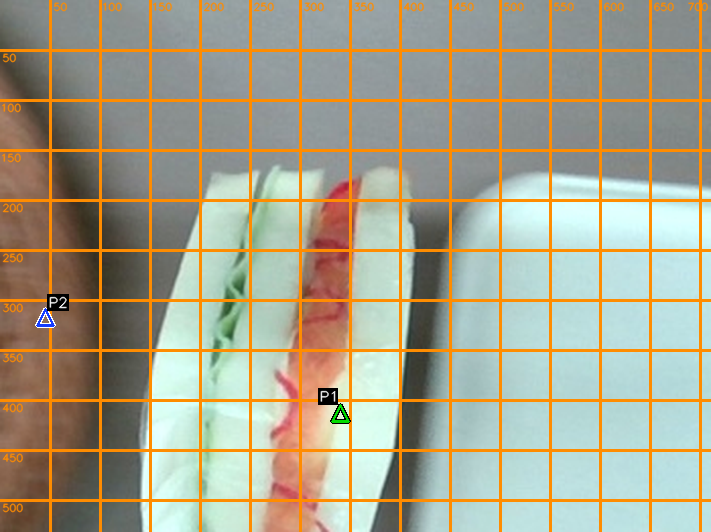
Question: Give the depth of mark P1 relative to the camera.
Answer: 5.1 inches

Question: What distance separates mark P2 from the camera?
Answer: 10.0 inches

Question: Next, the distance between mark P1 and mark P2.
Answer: 6.3 inches

